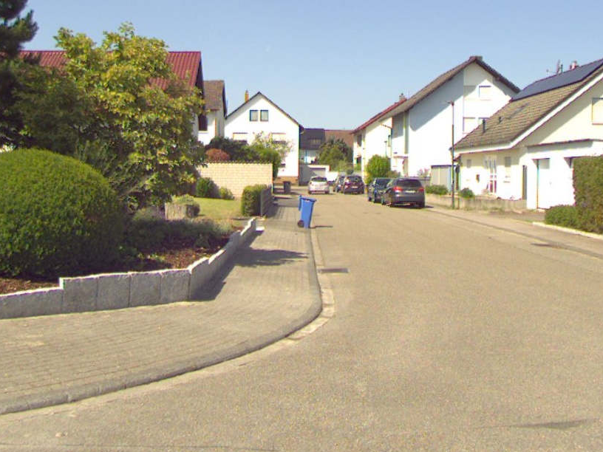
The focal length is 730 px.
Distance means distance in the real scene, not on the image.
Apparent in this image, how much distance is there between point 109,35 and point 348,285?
556cm

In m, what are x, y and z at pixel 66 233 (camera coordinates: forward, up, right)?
(8.21, -0.09, -2.73)

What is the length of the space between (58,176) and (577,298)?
6616 mm

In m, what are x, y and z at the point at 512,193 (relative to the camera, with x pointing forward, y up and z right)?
(38.92, 1.72, 10.76)

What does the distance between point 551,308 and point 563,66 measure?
128ft

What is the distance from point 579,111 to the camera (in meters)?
38.4

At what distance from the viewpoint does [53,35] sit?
11.9 m

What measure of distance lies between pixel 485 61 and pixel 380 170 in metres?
13.6

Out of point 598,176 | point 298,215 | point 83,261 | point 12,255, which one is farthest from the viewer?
point 298,215

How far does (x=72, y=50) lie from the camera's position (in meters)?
11.8

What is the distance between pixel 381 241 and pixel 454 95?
5092 centimetres

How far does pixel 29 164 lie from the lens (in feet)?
27.2

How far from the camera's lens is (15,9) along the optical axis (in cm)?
1284

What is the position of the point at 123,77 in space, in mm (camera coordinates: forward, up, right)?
(11390, 2290, -2894)

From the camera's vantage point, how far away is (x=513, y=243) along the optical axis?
56.4ft

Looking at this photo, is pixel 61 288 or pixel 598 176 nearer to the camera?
pixel 61 288

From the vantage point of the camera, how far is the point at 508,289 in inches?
402

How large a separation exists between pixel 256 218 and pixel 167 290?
14.5 metres

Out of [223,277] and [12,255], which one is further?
[223,277]

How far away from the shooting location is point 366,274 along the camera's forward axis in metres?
11.6

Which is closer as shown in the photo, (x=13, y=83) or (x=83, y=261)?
(x=83, y=261)

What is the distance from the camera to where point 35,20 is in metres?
12.4

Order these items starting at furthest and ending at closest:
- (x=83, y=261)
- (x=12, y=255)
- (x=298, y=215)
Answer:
1. (x=298, y=215)
2. (x=83, y=261)
3. (x=12, y=255)
